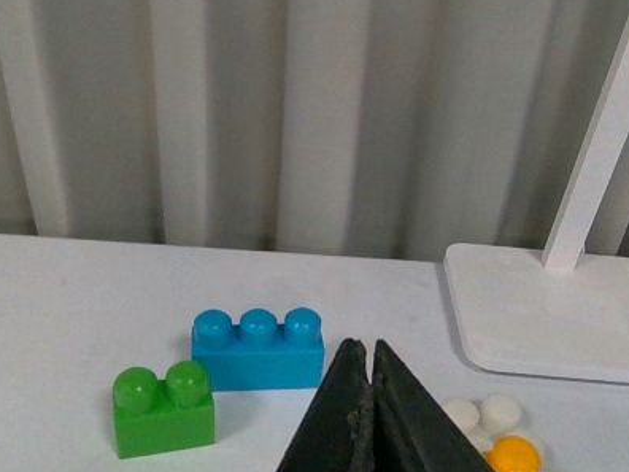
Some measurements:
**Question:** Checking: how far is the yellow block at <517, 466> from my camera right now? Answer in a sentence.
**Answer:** Seen from the camera, the yellow block at <517, 466> lies at a depth of 0.360 metres.

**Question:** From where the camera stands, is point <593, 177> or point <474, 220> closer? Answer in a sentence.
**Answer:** Between point <474, 220> and point <593, 177>, the nearer to the camera turns out to be point <593, 177>.

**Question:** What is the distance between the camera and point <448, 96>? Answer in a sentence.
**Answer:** The camera sees point <448, 96> at a depth of 0.612 metres.

